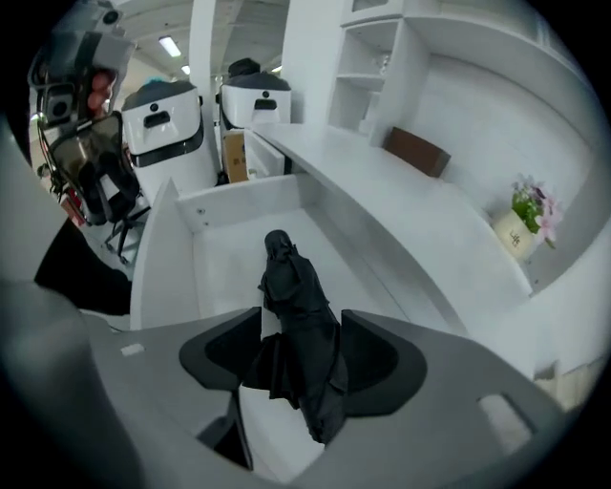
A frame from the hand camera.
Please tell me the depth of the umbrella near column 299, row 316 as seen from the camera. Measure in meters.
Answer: 0.136 m
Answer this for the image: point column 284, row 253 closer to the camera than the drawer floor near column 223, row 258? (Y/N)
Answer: Y
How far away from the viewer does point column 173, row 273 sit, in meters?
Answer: 0.147 m
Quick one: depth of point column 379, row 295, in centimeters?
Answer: 22.0 cm
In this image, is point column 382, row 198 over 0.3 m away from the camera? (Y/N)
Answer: N
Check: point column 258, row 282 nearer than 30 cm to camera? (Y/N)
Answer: Y
